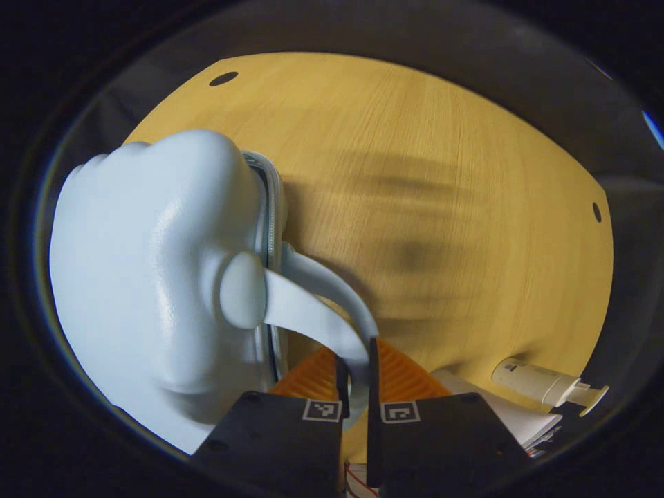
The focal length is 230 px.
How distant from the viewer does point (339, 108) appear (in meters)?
0.24

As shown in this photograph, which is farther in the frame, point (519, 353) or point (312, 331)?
point (519, 353)

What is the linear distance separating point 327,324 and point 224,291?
0.182 ft

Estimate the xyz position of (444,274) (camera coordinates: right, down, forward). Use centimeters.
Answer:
(12.0, 3.1, 21.4)

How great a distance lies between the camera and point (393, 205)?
22.5 cm

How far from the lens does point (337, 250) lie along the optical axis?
22.5 centimetres

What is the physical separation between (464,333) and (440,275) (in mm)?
89

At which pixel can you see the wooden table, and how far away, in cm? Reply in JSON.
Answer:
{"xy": [446, 194], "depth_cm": 22.4}

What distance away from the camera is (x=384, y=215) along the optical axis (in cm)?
22.4

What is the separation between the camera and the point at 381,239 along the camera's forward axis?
0.727 feet

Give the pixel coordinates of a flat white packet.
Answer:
[515, 415]

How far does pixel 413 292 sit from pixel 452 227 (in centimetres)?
9.3

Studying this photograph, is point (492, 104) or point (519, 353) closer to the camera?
point (519, 353)

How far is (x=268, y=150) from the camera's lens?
0.801 feet

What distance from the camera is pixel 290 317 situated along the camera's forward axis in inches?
4.28

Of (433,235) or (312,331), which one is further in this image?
(433,235)

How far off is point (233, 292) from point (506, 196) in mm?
327

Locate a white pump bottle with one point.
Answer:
(540,382)

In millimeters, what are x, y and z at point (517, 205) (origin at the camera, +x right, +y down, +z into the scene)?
(252, -72, 222)

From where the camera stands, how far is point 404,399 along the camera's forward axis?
71mm
